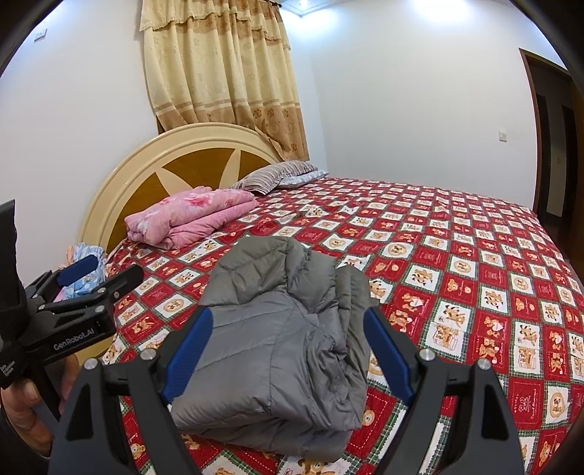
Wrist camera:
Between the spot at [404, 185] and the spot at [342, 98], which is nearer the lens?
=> the spot at [404, 185]
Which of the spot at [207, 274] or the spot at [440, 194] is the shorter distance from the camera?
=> the spot at [207, 274]
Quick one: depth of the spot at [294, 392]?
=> 17 centimetres
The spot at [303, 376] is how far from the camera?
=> 18 centimetres
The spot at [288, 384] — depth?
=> 17 centimetres
